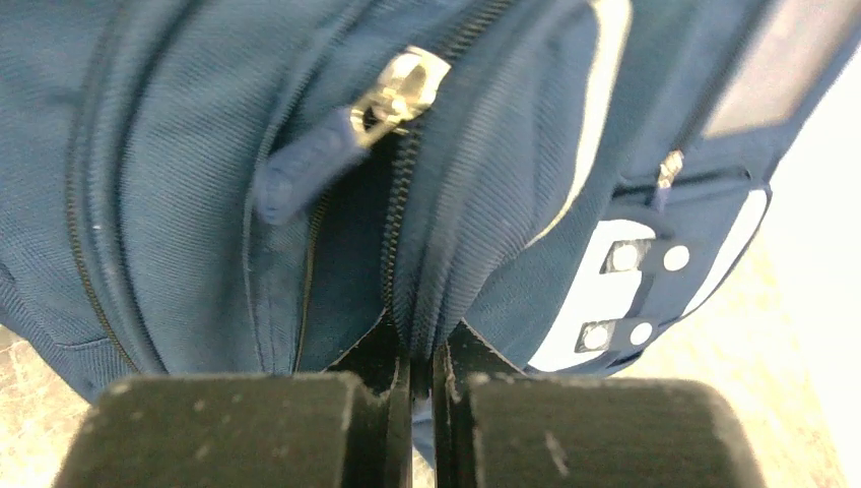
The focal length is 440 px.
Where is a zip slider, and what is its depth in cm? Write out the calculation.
Position in the image: (673, 162)
Endpoints: (653, 207), (678, 150)
Size in pixels = √((678 - 653)² + (207 - 150)²) = 62 px
Physical size ≈ 3.1 cm
Distance from the camera = focal length · physical size / size in pixels = 440 · 3.1 / 62 = 22.0 cm
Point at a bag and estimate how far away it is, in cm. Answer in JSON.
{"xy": [187, 155], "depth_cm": 10.7}
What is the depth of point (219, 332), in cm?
13.9
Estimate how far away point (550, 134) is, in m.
0.101
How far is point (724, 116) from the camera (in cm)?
22.4
